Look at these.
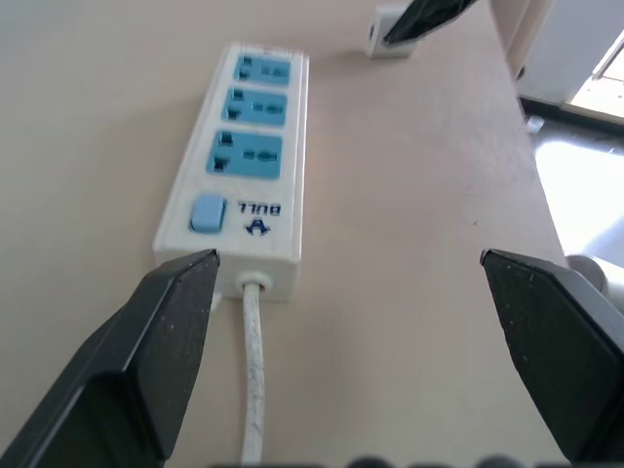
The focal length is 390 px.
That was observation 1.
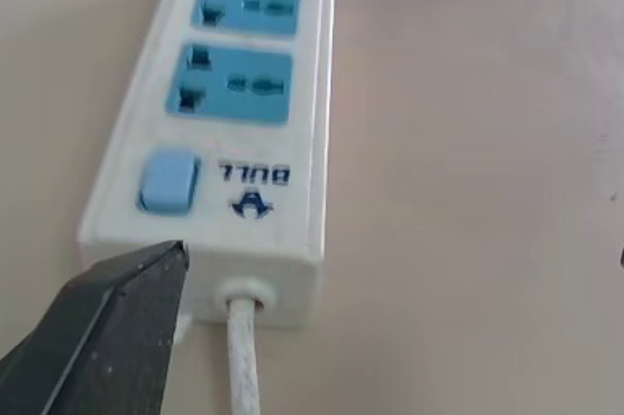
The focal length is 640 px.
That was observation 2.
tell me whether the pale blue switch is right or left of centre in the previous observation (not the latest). left
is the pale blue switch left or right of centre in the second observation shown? left
